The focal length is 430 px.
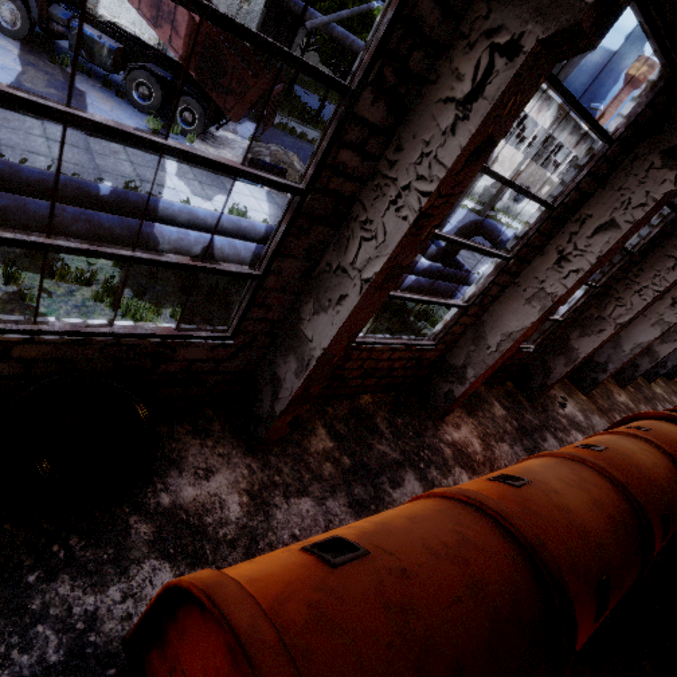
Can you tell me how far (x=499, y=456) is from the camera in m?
9.65

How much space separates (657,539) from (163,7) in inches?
696

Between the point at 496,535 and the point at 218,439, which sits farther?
the point at 218,439

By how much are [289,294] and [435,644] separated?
3.81 m

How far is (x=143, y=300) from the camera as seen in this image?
7165mm

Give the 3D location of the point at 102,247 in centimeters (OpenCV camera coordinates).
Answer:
(-211, -80, 376)

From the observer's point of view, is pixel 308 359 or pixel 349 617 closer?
pixel 349 617

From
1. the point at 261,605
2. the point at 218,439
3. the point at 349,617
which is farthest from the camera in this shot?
the point at 218,439

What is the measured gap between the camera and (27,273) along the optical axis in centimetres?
687

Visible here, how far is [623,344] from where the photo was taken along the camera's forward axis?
14.7 meters

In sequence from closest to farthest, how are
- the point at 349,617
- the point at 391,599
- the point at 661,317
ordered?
the point at 349,617 → the point at 391,599 → the point at 661,317

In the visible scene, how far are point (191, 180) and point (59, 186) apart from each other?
6.32 m

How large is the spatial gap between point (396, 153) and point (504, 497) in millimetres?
3852

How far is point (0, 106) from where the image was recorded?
33.8ft

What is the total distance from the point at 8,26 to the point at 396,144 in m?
16.5

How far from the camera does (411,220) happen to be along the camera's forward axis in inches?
168

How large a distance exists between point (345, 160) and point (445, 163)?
96 centimetres

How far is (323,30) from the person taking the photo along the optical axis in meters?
21.4

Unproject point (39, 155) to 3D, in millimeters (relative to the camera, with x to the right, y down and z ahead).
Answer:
(-6876, -4188, 9689)

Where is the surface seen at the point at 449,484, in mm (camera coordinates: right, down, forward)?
(2045, 2736, 8025)

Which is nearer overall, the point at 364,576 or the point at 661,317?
the point at 364,576

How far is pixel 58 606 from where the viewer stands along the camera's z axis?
146 inches

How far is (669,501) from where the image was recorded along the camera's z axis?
23.3ft
